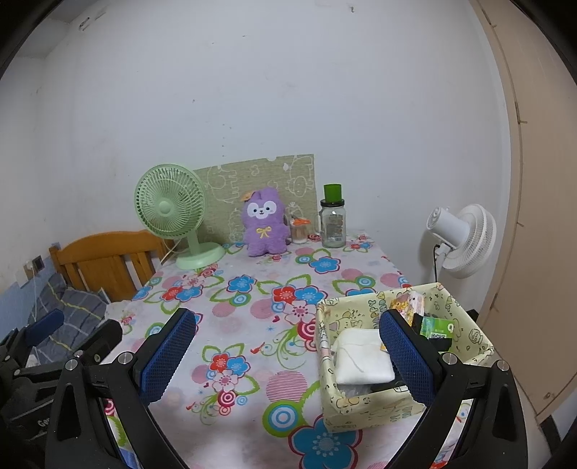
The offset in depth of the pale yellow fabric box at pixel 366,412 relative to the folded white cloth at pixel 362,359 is -8.1 cm.
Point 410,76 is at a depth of 55.6 cm.
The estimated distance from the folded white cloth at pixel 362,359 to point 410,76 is 93.0 cm.
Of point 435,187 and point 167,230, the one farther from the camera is point 435,187.
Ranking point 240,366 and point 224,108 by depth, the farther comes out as point 224,108.
